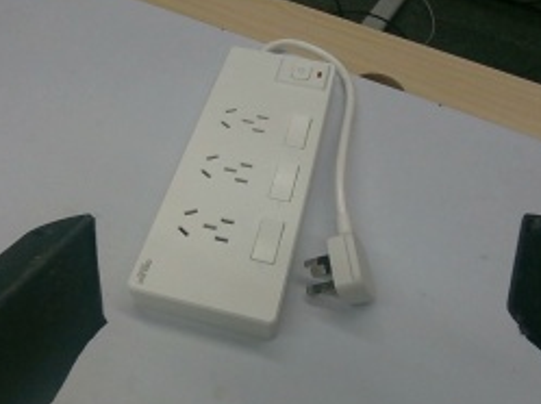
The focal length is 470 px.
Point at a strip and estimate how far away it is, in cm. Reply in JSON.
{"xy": [229, 200], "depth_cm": 29.3}
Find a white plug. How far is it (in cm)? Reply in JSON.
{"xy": [337, 270], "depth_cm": 26.1}
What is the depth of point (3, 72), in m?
0.386
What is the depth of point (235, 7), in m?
0.482
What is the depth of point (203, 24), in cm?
42.9
